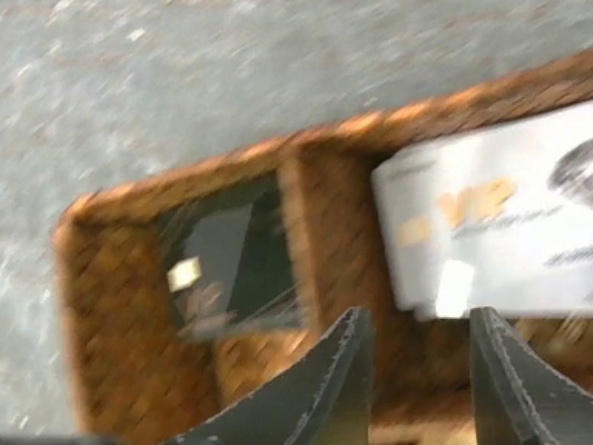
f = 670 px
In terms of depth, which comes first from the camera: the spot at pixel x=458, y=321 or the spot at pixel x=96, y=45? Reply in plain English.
It's the spot at pixel x=458, y=321.

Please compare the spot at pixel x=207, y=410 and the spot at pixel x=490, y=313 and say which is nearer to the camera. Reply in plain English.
The spot at pixel x=490, y=313 is nearer the lens.

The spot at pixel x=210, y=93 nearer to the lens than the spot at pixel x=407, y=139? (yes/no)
No

